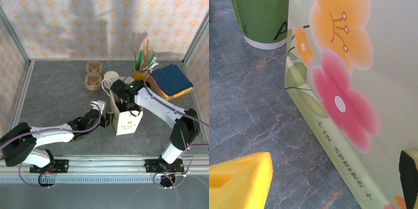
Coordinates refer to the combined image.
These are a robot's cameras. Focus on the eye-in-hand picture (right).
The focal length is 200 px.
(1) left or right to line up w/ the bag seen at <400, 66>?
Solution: right
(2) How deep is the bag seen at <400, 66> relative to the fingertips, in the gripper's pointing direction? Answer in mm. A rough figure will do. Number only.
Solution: 9
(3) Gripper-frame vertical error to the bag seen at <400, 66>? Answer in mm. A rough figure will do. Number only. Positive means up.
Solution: 44
